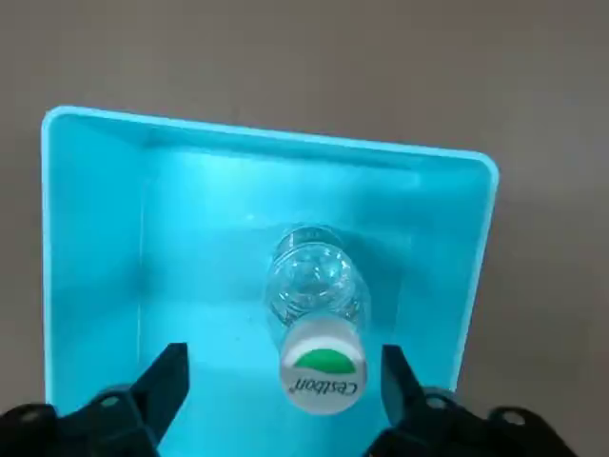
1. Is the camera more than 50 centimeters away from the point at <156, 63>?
nope
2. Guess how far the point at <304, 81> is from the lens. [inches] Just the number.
11.1
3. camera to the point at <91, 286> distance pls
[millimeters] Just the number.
242
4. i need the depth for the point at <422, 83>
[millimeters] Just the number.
282
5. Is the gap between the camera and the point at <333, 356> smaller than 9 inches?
yep
